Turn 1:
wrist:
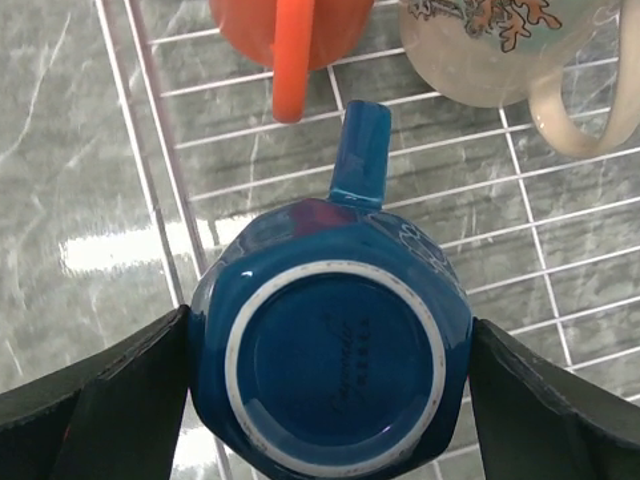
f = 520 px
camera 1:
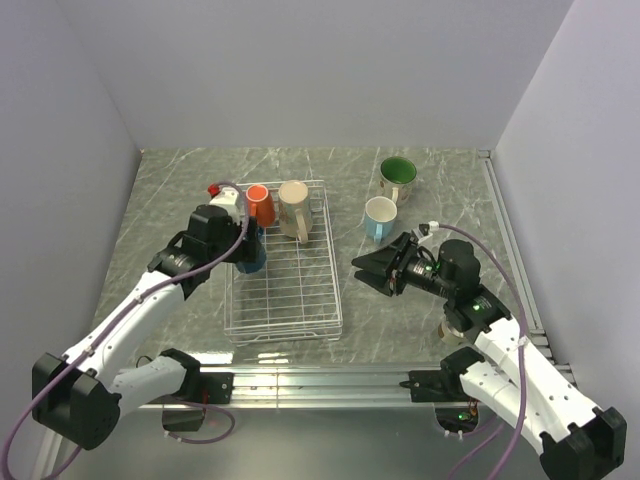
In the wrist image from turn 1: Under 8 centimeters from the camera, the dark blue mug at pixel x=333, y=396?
no
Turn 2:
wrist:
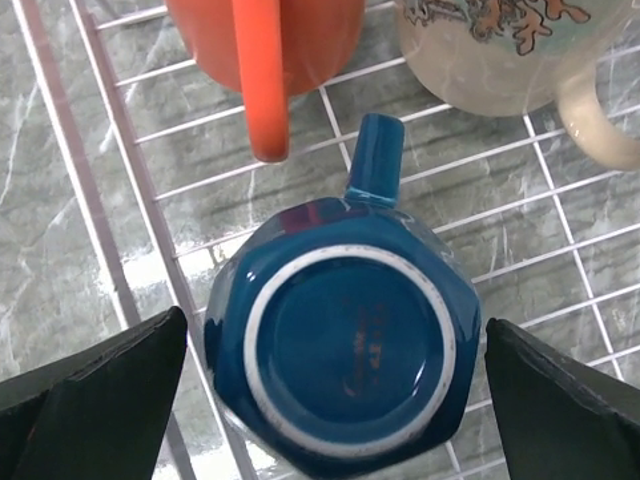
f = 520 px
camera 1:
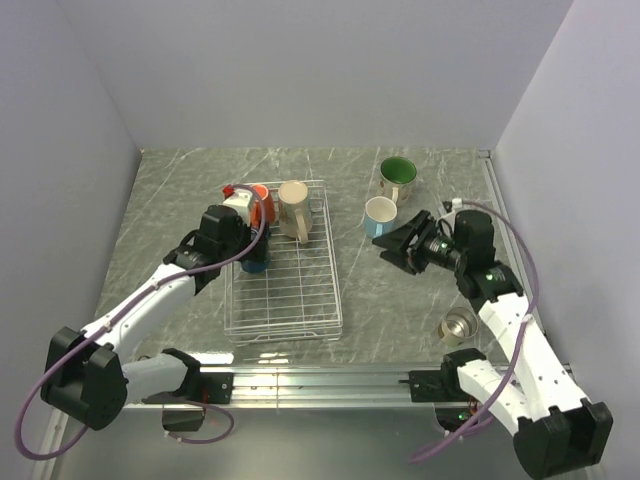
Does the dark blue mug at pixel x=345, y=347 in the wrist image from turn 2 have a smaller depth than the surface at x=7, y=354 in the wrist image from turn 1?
yes
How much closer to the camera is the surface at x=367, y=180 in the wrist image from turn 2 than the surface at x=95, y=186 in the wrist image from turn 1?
14.3 centimeters
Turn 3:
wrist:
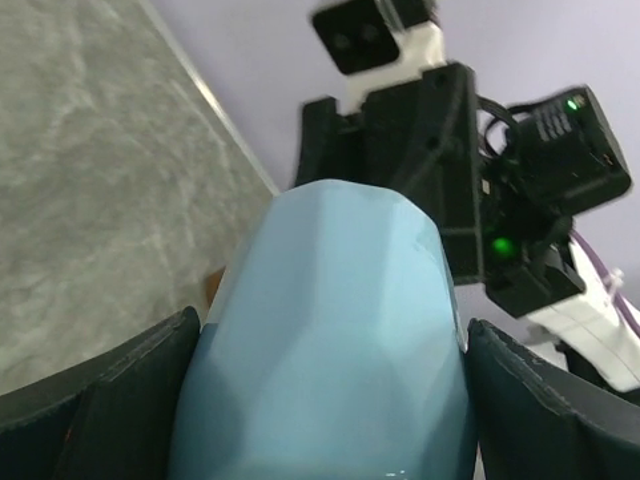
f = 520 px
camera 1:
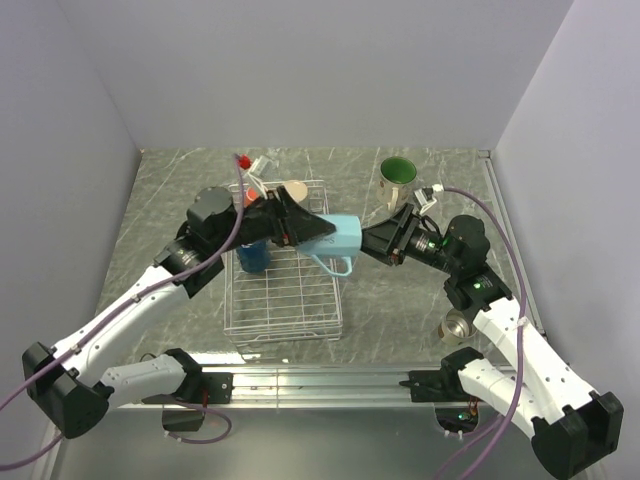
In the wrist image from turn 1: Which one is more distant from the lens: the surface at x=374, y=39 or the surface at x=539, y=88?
the surface at x=374, y=39
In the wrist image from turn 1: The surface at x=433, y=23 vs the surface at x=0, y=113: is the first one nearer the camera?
yes
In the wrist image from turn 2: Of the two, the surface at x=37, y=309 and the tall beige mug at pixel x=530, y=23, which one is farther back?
the surface at x=37, y=309
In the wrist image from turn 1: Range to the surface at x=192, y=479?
28.9 centimeters
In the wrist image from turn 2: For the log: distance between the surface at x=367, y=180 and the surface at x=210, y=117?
12.9 centimeters
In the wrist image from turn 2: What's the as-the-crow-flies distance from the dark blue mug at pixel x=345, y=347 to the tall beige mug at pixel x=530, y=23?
12.2 centimeters
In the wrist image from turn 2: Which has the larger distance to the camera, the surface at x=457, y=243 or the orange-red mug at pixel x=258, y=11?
the surface at x=457, y=243
